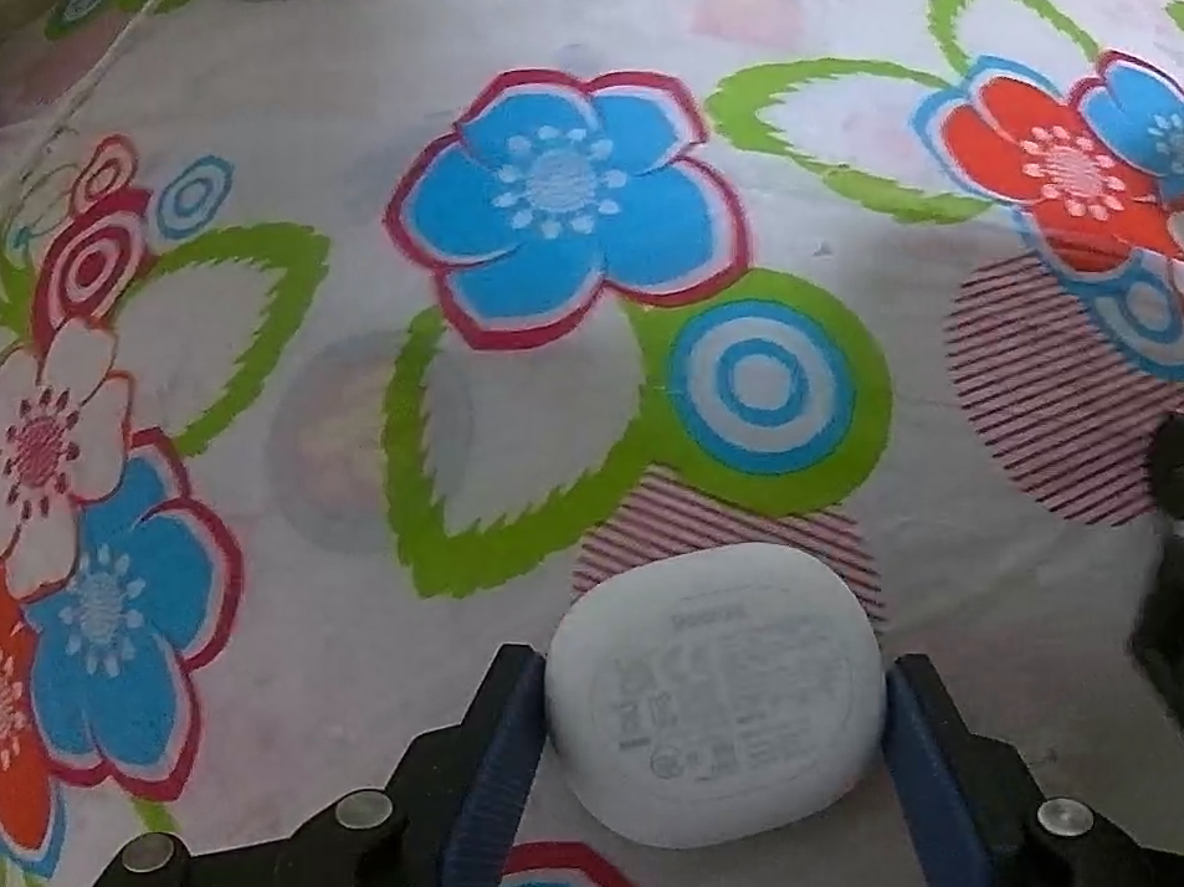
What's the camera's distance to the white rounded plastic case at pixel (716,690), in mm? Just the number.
106
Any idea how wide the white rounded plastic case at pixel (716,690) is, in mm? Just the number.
50
